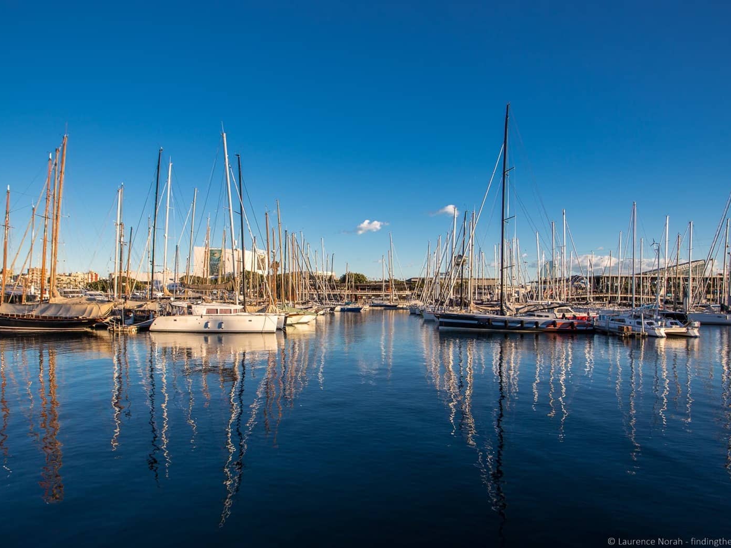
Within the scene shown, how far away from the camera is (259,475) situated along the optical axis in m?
11.2

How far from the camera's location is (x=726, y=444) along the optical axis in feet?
44.2

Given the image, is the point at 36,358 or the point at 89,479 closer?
the point at 89,479

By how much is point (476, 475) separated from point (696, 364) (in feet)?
86.9

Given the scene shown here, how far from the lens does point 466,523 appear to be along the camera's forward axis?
9032mm

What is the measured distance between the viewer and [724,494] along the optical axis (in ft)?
33.3

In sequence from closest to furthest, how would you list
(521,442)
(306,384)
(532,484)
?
(532,484) < (521,442) < (306,384)

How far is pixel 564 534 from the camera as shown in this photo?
8649 mm

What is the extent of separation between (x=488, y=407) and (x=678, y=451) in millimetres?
6565

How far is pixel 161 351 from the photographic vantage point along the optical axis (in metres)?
32.7

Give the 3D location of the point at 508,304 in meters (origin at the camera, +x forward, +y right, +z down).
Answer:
(60.39, 19.81, 4.22)

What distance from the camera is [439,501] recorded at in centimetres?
989

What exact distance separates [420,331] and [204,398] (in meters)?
38.0

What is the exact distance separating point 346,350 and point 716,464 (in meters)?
26.2

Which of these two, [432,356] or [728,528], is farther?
[432,356]

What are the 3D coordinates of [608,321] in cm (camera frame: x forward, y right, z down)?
(4992, 2792, 554)

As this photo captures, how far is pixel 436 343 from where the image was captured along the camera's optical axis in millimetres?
41094

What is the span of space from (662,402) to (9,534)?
2218 cm

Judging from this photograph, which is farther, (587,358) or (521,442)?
(587,358)

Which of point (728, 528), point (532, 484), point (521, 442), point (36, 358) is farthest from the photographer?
point (36, 358)

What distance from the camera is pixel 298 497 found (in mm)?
10071

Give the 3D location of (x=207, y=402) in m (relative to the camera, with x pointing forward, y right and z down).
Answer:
(18.03, -6.50, 5.32)

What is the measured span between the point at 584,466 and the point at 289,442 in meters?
8.42
